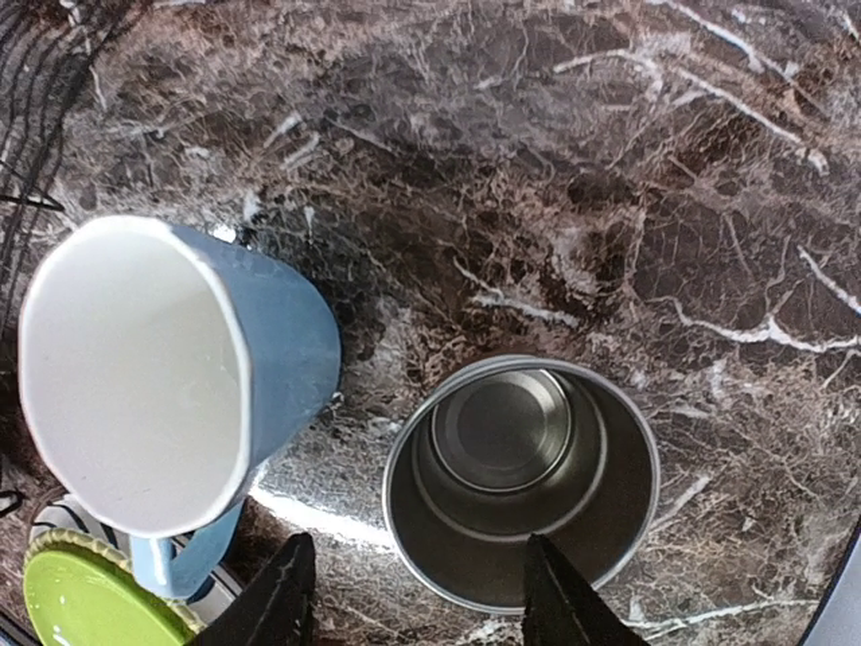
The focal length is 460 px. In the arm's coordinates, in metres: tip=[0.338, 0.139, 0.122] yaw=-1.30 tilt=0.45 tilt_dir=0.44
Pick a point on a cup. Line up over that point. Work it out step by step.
Cup: pixel (519, 474)
Where the gripper would land: (440, 441)
Error right in the image ≈ 0.037 m
Error up in the image ≈ -0.016 m
Image right, in the arm's axes = (cos(yaw), sin(yaw)) = (cos(-1.30), sin(-1.30)) = (0.267, -0.964)
Image up, in the arm's axes = (-sin(yaw), cos(yaw)) = (0.964, 0.267)
Move = error right × image right + error up × image up = 0.037 × (0.267, -0.964) + (-0.016) × (0.964, 0.267) = (-0.006, -0.040) m
New position = tip + move = (0.338, 0.139) + (-0.006, -0.040) = (0.332, 0.099) m
Distance to move = √((-0.006)² + (-0.040)²) = 0.040 m
Lined up before the move (within 0.02 m)? 0.040 ≥ 0.02, so no
